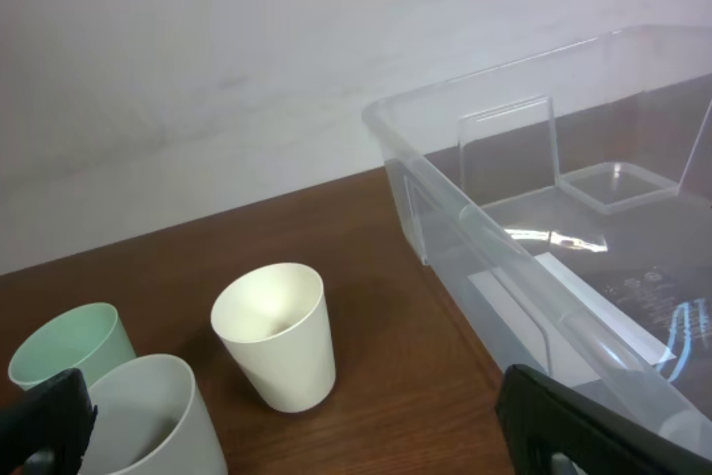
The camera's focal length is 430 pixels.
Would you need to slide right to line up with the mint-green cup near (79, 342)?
No
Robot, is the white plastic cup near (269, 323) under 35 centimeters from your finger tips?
Yes
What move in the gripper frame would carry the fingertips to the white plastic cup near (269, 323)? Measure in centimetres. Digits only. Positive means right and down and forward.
-2.2, 13.1, 19.6
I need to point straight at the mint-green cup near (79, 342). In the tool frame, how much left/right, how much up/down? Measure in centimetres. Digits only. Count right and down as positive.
-17.4, 15.0
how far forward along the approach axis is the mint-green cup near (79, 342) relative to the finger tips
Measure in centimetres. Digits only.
19.6
